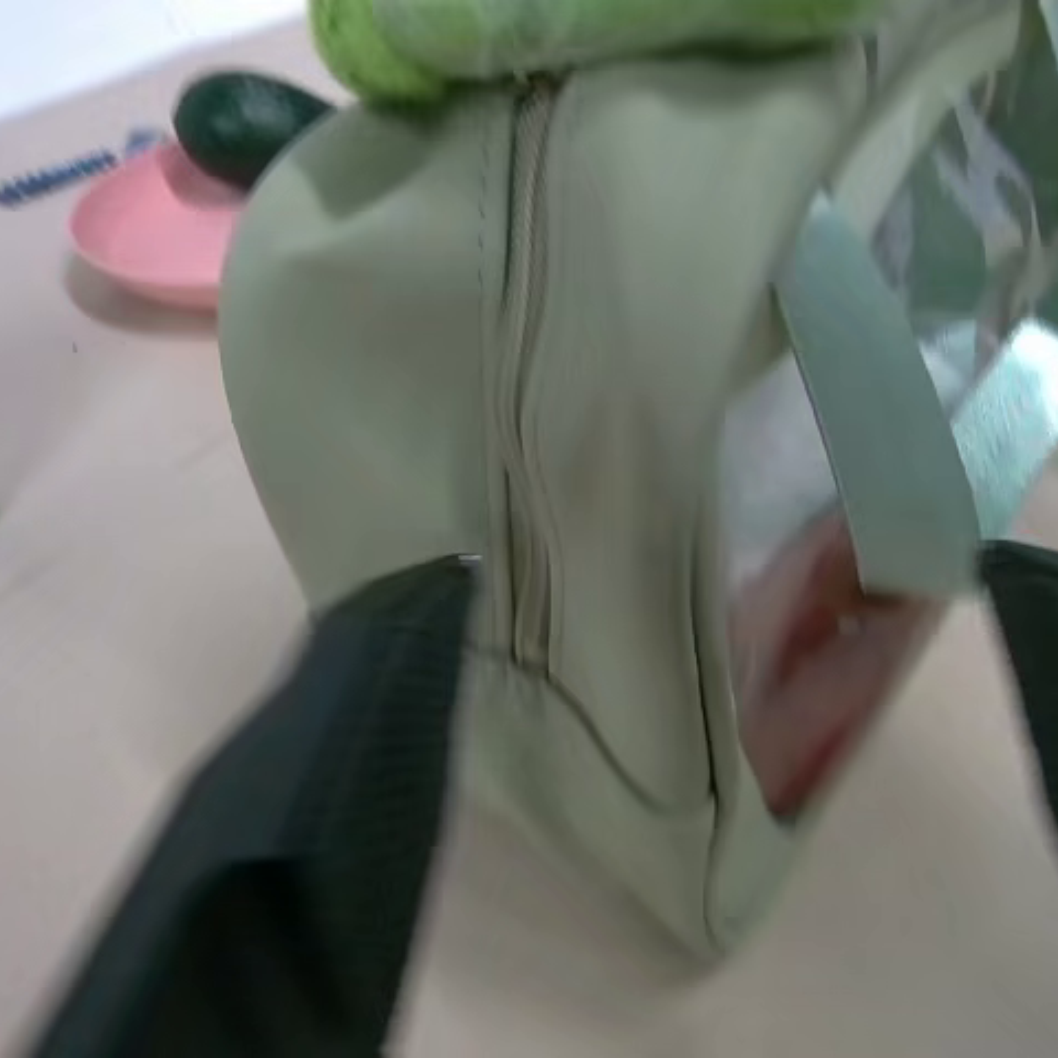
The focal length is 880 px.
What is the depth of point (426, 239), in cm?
11.5
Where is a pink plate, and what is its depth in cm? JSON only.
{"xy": [153, 225], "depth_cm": 41.9}
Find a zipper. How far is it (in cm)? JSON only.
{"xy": [525, 292], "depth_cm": 11.0}
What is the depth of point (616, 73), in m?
0.105
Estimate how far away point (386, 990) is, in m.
0.071
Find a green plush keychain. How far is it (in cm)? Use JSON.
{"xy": [397, 49], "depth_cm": 11.0}
